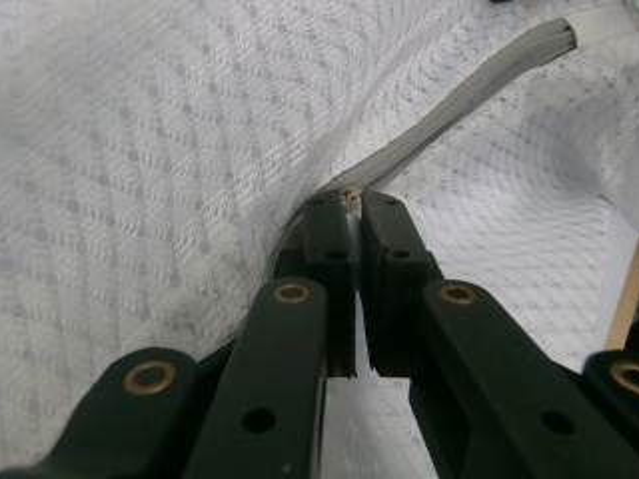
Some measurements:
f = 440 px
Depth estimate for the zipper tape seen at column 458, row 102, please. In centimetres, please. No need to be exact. 14 centimetres
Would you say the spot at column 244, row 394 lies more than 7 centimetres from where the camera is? no
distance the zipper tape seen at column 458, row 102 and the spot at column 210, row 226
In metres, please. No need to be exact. 0.09 metres
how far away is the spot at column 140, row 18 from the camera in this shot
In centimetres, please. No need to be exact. 11 centimetres
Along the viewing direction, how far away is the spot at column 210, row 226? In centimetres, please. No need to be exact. 11 centimetres
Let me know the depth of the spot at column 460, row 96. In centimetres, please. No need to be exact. 14 centimetres
